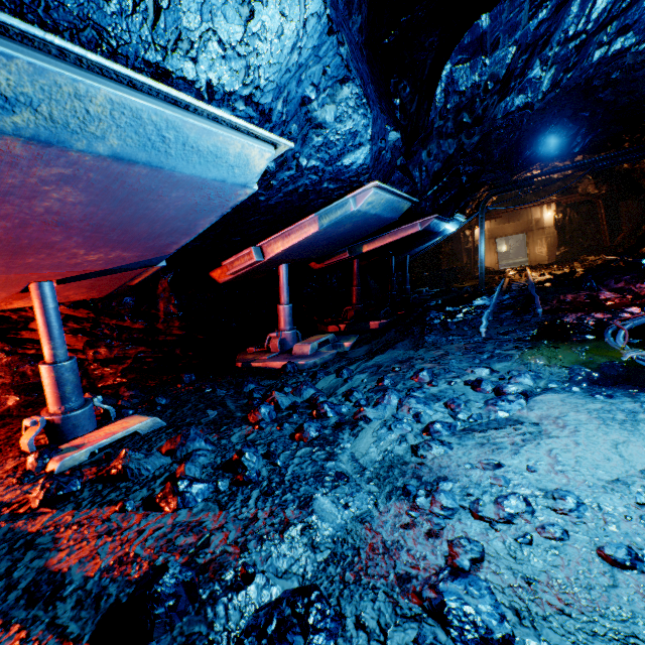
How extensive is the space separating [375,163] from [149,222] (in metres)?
2.59

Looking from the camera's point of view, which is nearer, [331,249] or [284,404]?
[284,404]

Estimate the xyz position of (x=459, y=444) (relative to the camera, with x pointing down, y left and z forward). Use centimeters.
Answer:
(85, -94, 223)

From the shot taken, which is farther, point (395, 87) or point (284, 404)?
point (395, 87)

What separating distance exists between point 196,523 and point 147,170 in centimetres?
190

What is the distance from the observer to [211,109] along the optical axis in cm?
165

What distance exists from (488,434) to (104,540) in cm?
241

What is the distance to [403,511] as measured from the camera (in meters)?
1.66

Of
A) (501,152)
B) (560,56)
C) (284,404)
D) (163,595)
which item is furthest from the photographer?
(501,152)

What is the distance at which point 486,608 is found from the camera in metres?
1.11

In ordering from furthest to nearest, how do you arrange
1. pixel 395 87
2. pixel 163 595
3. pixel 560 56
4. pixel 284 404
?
pixel 395 87
pixel 560 56
pixel 284 404
pixel 163 595

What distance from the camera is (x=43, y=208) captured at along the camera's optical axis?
1743 millimetres

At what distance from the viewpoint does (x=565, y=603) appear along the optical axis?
1091 mm

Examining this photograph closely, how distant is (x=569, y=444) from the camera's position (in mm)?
1972

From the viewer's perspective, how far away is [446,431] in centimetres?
247

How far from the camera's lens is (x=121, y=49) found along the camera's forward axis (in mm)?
1334

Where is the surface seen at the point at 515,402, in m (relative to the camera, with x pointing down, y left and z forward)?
(0.67, -1.62, 2.71)

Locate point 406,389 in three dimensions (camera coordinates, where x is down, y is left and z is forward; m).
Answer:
(0.71, -0.89, 3.42)

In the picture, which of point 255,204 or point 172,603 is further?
point 255,204

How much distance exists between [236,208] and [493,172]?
9435 millimetres

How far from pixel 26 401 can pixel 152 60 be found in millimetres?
4881

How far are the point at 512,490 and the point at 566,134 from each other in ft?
35.5

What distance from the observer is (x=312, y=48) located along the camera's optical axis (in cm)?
195
